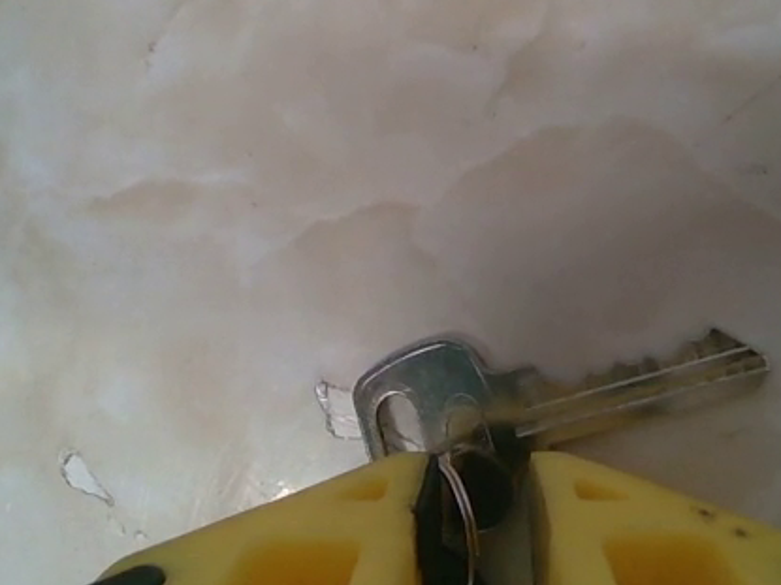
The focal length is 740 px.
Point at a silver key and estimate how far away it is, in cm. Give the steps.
Location: (463, 399)
Edge pixels: (355, 400), (762, 376)
Apparent size = √((762 - 355)² + (400 - 376)²) = 408 px
Actual size ≈ 5.3 cm
Depth = focal length × actual size / apparent size = 740 × 5.3 / 408 = 9.6 cm
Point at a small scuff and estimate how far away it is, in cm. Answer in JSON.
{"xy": [74, 473], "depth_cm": 12.0}
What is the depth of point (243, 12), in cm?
11.0
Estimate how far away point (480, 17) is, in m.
0.097
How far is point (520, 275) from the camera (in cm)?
9.6
